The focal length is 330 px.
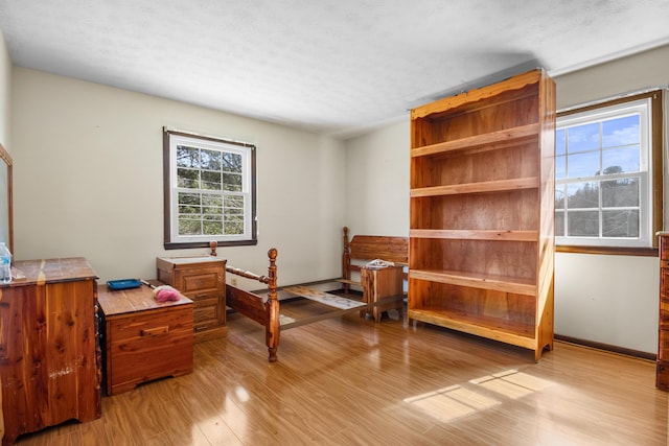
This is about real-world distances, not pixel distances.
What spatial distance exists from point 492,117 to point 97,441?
4.23m

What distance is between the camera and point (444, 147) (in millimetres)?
3439

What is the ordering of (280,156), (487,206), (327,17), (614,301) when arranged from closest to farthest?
(327,17) < (614,301) < (487,206) < (280,156)

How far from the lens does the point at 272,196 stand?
4.75 m

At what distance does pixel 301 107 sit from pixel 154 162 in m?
1.84

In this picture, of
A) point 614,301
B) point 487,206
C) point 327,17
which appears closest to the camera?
point 327,17

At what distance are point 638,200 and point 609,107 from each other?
2.87 ft

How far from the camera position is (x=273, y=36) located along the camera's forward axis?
2510mm

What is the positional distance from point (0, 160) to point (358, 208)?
4162 millimetres

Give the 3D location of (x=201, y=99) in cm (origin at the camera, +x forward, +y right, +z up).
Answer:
(381, -155, 144)

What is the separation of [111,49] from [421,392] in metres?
3.62

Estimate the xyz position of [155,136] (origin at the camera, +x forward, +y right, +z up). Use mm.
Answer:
(3725, -2045, 990)

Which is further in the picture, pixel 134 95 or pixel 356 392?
pixel 134 95

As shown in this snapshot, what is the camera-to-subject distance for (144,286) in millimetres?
3150

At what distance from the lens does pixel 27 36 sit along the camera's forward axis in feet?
8.19

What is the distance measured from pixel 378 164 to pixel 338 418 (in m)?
3.77

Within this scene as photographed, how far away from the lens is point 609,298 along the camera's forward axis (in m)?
2.97

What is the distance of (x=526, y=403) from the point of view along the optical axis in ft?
7.16

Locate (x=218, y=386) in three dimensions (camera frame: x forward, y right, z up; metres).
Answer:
(2.41, -0.85, -1.21)

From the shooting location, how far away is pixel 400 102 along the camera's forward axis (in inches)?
158

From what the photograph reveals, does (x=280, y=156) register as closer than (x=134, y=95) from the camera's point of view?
No

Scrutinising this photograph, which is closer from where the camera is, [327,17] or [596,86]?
[327,17]

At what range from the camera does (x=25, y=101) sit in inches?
119
